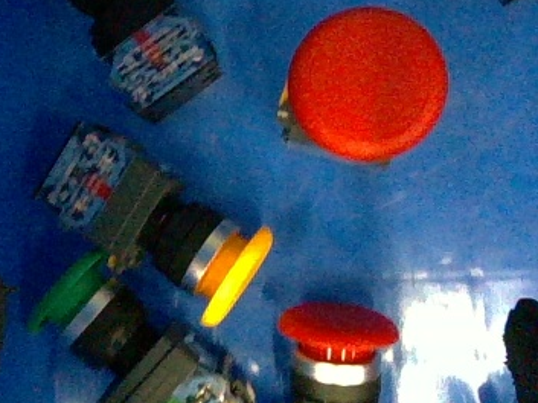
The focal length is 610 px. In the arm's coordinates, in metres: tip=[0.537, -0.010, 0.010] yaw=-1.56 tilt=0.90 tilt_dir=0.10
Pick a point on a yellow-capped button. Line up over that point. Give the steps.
Yellow-capped button: at (236, 275)
Going straight down, the gripper lands at: (256, 353)
Gap right in the picture ≈ -0.006 m
Gap up in the picture ≈ 0.020 m
Picture right, in the arm's axes = (cos(yaw), sin(yaw)) = (cos(-1.56), sin(-1.56)) = (0.011, -1.000)
Picture up, in the arm's axes = (-sin(yaw), cos(yaw)) = (1.000, 0.011)
Move = gap right × picture right + gap up × picture up = -0.006 × (0.011, -1.000) + 0.020 × (1.000, 0.011) = (0.020, 0.006) m
New position = tip + move = (0.537, -0.010) + (0.020, 0.006) = (0.557, -0.004) m
Length of the move = √(0.020² + 0.006²) = 0.021 m
Already lined up (within 0.02 m)? 0.021 ≥ 0.02, so no
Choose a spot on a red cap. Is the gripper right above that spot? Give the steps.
Red cap: at (366, 86)
Going straight down, the gripper lands at: (256, 353)
Gap right in the picture ≈ 0.027 m
Gap up in the picture ≈ 0.053 m
Picture right, in the arm's axes = (cos(yaw), sin(yaw)) = (cos(-1.56), sin(-1.56)) = (0.011, -1.000)
Picture up, in the arm's axes = (-sin(yaw), cos(yaw)) = (1.000, 0.011)
Move = gap right × picture right + gap up × picture up = 0.027 × (0.011, -1.000) + 0.053 × (1.000, 0.011) = (0.053, -0.026) m
New position = tip + move = (0.537, -0.010) + (0.053, -0.026) = (0.590, -0.036) m
Length of the move = √(0.053² + (-0.026)²) = 0.059 m
Lined up (within 0.02 m)? 0.059 ≥ 0.02, so no
